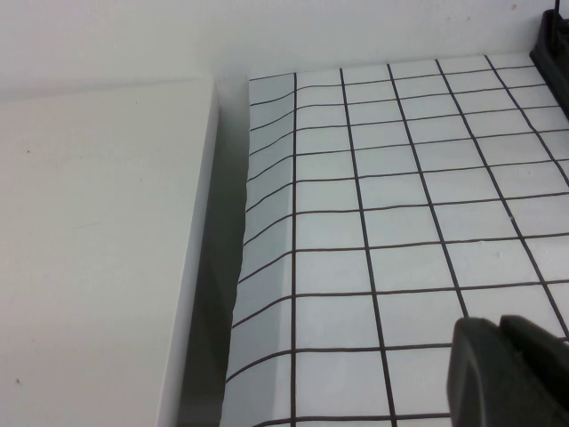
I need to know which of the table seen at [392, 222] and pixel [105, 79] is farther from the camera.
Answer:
pixel [105, 79]
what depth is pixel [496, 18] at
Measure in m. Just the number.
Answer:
0.498
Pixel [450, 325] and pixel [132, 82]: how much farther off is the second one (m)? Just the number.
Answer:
0.248
